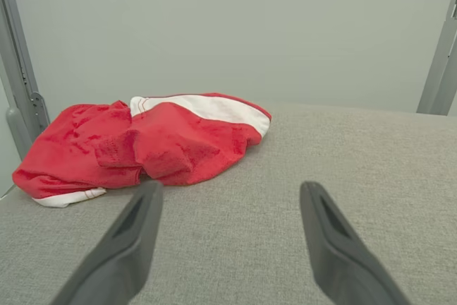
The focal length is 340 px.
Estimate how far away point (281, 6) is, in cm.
73.3
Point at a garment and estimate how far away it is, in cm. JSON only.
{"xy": [174, 138], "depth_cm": 31.4}
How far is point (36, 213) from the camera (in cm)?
31.3
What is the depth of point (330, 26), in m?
0.738
